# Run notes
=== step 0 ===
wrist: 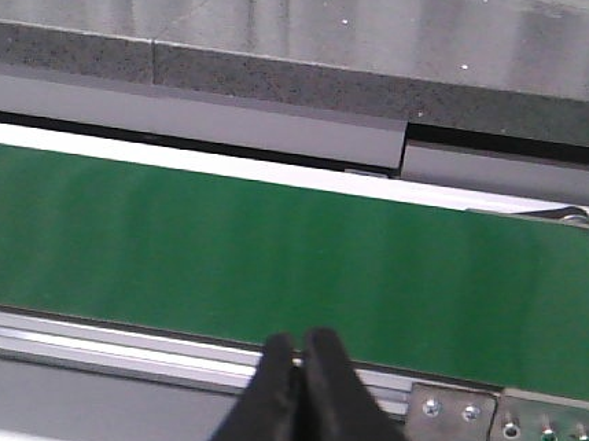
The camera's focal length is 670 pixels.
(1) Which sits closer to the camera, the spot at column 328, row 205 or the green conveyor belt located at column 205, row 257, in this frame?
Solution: Comparing the spot at column 328, row 205 and the green conveyor belt located at column 205, row 257, the smaller distance from the camera belongs to the green conveyor belt located at column 205, row 257.
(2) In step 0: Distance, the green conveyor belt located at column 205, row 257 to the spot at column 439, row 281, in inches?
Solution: The vector from the green conveyor belt located at column 205, row 257 to the spot at column 439, row 281 has a length of 4.6 in.
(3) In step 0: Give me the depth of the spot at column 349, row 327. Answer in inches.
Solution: The spot at column 349, row 327 sits 11.8 in from the camera.
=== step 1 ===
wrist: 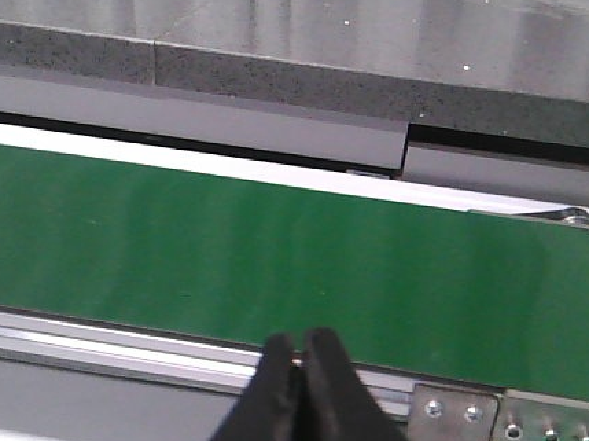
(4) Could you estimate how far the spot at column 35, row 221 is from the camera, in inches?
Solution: The spot at column 35, row 221 is at a depth of 13.9 in.
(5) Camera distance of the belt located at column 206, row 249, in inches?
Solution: Looking through the camera, the belt located at column 206, row 249 is about 13.5 in away.
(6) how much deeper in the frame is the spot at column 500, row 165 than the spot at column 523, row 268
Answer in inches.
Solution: From the viewpoint, the spot at column 500, row 165 is farther than the spot at column 523, row 268 by approximately 9.0 in.
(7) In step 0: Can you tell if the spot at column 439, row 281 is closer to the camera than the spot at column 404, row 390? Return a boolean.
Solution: false
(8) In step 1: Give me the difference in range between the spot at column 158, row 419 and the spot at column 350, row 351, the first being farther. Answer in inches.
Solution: From the camera, the spot at column 158, row 419 is more distant than the spot at column 350, row 351 by 1.9 in.
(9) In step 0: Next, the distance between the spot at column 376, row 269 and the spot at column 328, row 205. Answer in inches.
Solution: The segment joining the spot at column 376, row 269 and the spot at column 328, row 205 has a length of 2.6 in.
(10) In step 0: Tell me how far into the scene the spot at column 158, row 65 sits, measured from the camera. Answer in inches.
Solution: Measured from the camera, the spot at column 158, row 65 is 22.3 in away.
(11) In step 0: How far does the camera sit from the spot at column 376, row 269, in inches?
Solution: The distance from the camera to the spot at column 376, row 269 is 13.5 in.
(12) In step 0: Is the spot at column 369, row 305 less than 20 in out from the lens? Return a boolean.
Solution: true
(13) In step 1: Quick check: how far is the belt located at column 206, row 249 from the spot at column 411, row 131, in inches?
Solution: The real-world distance between the belt located at column 206, row 249 and the spot at column 411, row 131 is approximately 11.7 in.
